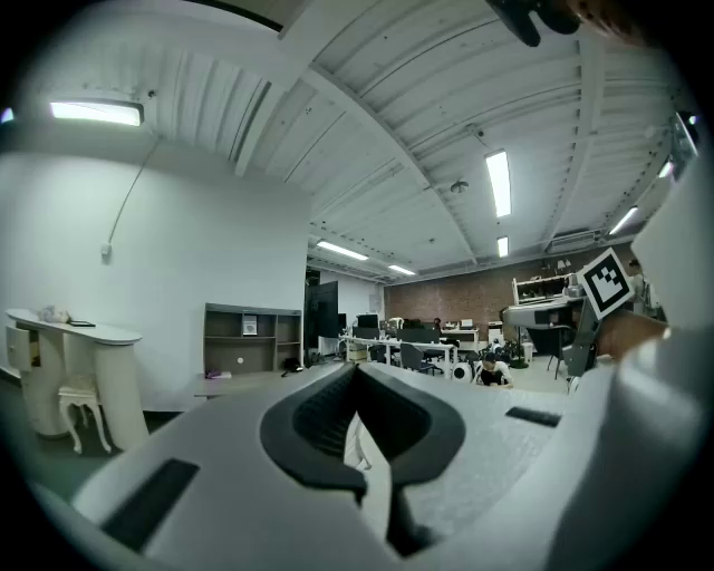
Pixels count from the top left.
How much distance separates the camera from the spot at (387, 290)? 5.94 m
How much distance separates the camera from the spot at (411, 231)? 3.38 m
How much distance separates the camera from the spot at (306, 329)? 2.32 m
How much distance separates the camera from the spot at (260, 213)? 1.70 m
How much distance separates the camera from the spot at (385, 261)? 4.71 m
